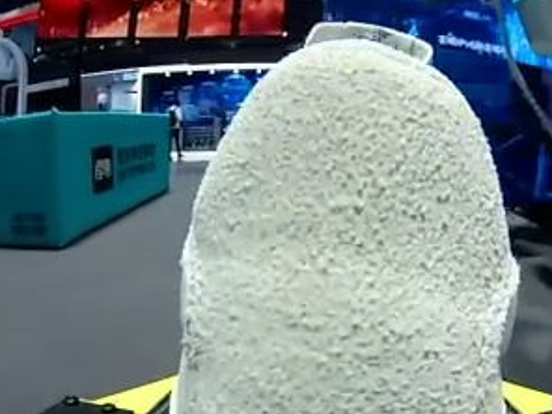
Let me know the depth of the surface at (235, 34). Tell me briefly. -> Approximately 5.594 m.
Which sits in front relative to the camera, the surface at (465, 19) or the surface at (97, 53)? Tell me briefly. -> Going with the surface at (465, 19).
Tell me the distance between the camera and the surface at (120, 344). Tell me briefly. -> Roughly 0.208 m from the viewpoint.
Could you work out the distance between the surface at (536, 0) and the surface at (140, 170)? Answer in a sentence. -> I'd say 0.588 m.
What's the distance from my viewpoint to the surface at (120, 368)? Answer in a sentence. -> That's 0.184 m.
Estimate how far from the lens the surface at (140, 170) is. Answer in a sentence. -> I'd estimate 0.584 m.
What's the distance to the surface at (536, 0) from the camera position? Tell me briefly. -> About 0.347 m.
